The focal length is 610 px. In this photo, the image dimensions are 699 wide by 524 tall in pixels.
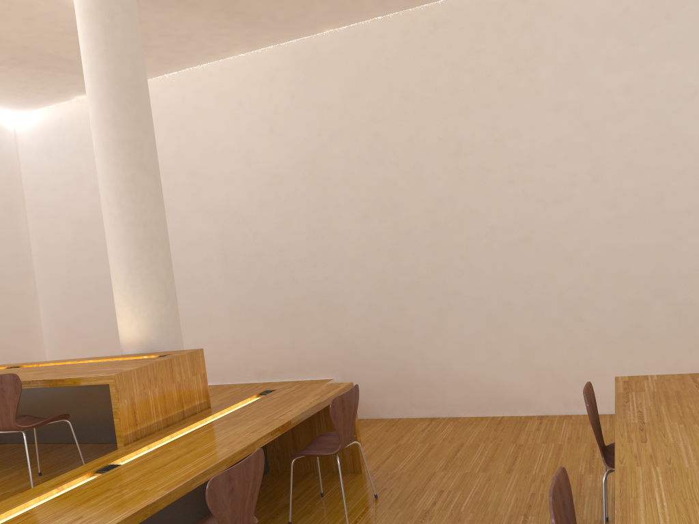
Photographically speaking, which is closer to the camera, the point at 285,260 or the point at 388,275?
the point at 388,275

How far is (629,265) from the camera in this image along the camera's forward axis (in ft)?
14.7

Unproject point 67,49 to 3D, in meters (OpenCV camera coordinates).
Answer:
(-2.43, -1.84, 5.23)

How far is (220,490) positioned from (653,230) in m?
3.62

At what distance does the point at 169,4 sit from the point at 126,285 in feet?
7.06

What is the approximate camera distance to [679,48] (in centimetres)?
429

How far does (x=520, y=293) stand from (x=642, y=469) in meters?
2.89

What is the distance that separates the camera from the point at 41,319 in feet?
23.0

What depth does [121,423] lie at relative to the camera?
3.22m

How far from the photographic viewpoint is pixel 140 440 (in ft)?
10.7

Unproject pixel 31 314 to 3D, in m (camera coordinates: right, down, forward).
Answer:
(-3.63, 0.60, 6.91)

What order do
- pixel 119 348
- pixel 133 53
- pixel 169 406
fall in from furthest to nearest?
pixel 119 348 → pixel 133 53 → pixel 169 406

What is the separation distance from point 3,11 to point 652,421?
16.1 ft

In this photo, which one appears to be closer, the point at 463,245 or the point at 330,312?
the point at 463,245

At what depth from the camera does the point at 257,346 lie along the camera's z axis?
584 centimetres

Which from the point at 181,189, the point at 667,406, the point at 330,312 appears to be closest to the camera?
the point at 667,406

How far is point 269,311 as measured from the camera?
227 inches

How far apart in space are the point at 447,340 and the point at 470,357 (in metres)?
0.24

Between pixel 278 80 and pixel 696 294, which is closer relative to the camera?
pixel 696 294

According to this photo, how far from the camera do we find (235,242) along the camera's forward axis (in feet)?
19.3

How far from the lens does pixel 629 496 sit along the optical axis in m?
1.80

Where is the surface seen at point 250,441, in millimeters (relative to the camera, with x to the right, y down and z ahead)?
(-483, 877, 2964)

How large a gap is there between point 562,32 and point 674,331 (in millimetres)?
2372
